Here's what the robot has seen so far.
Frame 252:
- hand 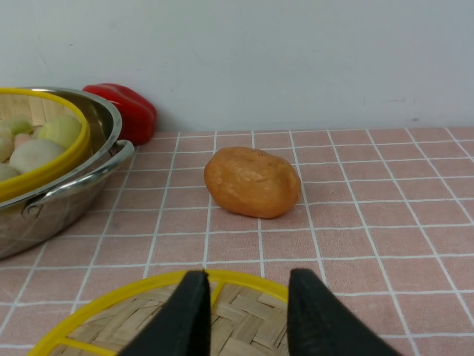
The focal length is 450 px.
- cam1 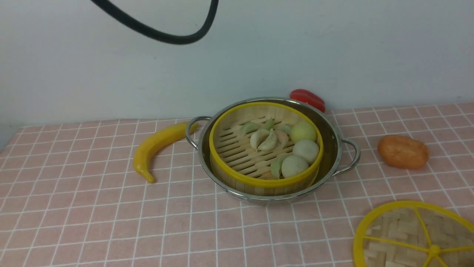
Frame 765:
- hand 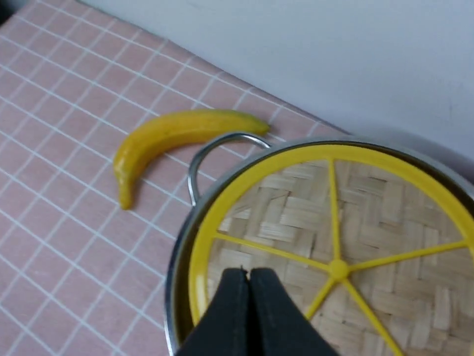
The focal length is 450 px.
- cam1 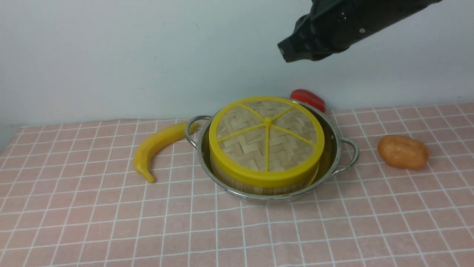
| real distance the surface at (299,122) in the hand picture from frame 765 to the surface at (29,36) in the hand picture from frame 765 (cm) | 43.9 |
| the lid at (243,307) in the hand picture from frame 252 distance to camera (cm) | 31.4 |
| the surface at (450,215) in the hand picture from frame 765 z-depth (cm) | 31.3 |
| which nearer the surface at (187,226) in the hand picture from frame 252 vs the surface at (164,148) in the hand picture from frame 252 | surface at (187,226) in the hand picture from frame 252 |
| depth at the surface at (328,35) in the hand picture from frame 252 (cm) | 52.0 |
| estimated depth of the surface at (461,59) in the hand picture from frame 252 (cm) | 52.5 |
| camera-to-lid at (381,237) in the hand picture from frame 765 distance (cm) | 31.0 |
